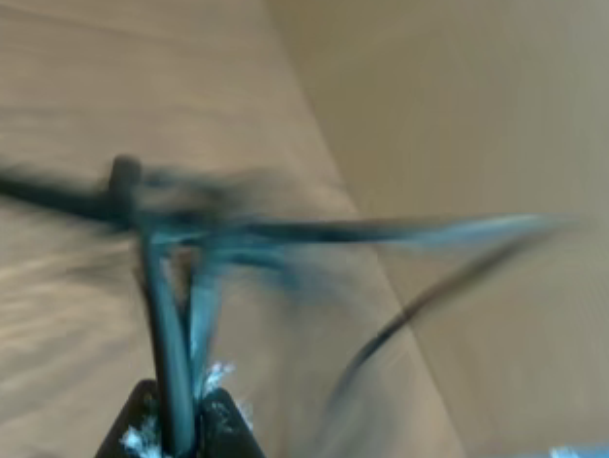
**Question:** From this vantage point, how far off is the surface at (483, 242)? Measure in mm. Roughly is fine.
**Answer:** 896mm

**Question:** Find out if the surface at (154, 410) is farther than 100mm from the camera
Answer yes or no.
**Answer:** No

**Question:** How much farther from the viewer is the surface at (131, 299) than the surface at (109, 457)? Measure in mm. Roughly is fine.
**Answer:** 413mm

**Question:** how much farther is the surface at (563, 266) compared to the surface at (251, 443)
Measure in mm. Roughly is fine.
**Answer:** 788mm

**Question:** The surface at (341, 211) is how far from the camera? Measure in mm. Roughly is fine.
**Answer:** 905mm

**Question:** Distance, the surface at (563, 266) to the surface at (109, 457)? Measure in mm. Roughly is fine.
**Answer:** 865mm

